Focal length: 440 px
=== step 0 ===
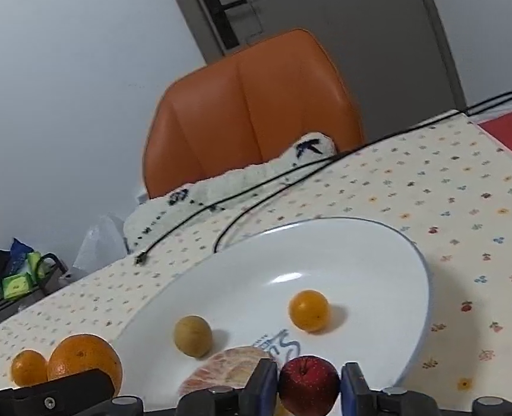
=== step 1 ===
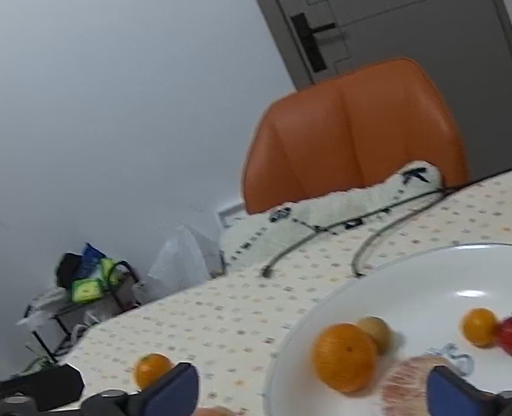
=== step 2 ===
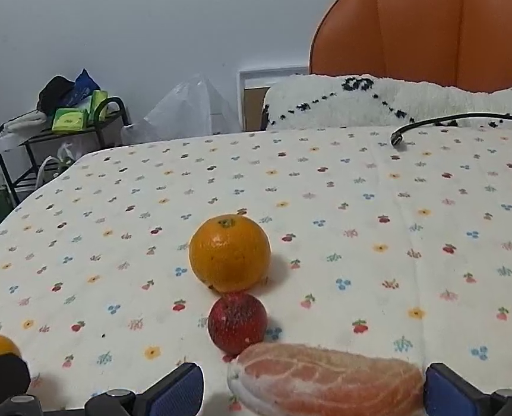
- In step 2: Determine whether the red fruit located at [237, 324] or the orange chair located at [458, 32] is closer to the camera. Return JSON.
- {"value": "red fruit"}
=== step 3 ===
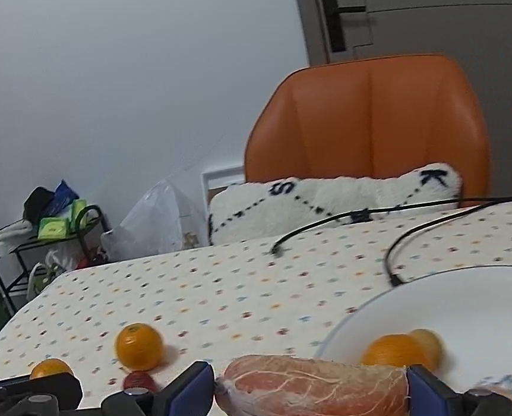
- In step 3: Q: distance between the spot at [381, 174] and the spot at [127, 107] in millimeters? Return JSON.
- {"value_mm": 1235}
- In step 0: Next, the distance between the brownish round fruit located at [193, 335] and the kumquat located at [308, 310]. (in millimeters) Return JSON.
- {"value_mm": 77}
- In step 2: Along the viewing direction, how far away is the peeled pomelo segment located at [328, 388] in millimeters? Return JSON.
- {"value_mm": 130}
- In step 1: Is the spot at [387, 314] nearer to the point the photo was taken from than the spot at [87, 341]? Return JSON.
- {"value": true}
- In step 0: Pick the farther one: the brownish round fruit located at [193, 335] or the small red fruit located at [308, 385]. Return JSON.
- {"value": "brownish round fruit"}
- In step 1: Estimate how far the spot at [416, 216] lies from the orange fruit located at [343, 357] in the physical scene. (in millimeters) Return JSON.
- {"value_mm": 268}
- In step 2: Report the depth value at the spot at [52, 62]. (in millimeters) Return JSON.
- {"value_mm": 1722}
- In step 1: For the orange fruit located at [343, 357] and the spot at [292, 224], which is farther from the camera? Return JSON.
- {"value": "spot at [292, 224]"}
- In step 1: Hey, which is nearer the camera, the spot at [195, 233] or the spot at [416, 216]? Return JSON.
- {"value": "spot at [416, 216]"}
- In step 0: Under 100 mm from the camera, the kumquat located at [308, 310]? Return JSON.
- {"value": false}
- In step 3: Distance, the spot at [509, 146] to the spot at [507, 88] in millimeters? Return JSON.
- {"value_mm": 232}
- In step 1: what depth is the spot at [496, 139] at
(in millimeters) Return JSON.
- {"value_mm": 1550}
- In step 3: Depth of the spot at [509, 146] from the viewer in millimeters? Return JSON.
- {"value_mm": 1511}
